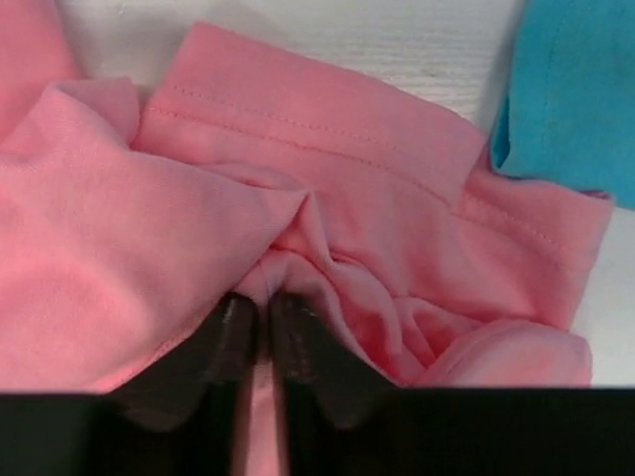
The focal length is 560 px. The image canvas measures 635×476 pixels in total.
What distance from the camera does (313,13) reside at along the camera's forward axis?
5.96 inches

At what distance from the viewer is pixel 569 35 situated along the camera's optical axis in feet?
0.54

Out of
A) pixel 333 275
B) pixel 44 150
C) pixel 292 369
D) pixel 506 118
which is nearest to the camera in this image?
pixel 292 369

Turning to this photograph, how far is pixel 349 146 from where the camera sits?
5.92 inches

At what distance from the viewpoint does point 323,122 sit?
0.490ft

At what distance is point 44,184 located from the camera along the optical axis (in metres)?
0.12

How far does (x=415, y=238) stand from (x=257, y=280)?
0.163ft

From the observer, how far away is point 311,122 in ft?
0.49

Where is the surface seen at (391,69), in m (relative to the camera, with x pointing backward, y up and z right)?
(-0.160, 0.048, 0.021)

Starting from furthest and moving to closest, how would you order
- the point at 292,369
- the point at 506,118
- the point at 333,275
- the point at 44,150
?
the point at 506,118
the point at 333,275
the point at 44,150
the point at 292,369

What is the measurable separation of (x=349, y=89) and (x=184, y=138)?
0.152ft

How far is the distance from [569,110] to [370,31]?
6.5 centimetres

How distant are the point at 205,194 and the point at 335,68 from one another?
5.2 centimetres

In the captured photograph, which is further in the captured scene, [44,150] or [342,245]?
[342,245]

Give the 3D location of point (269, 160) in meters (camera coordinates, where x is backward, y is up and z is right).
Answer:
(-0.148, 0.021, -0.013)

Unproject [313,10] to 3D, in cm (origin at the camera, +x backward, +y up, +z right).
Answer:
(-15.1, 6.3, -0.1)

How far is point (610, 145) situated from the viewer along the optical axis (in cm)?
17.7

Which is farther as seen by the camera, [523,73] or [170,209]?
[523,73]

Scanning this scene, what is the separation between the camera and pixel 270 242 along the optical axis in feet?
0.45

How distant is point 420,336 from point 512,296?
1.22 inches

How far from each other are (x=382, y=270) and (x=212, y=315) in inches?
2.22

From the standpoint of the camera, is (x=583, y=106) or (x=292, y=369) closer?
(x=292, y=369)

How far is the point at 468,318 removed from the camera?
0.17 metres
